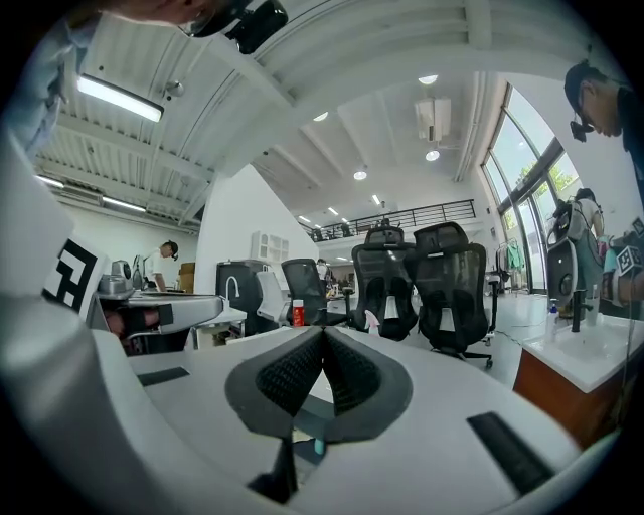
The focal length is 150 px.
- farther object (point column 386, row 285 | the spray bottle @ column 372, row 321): point column 386, row 285
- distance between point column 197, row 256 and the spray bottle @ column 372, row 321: 2.21 m
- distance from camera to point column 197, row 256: 1.69 m
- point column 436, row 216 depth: 4.38 m
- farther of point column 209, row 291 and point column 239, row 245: point column 239, row 245
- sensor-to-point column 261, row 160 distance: 5.23 m
